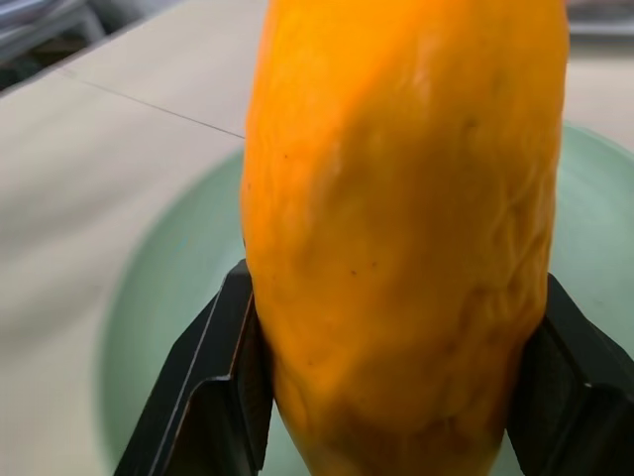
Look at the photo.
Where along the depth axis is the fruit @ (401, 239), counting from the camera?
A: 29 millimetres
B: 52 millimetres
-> B
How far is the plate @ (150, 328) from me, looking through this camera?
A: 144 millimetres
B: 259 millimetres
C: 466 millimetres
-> A
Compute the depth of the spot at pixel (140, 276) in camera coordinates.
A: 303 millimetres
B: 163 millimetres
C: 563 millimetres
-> B
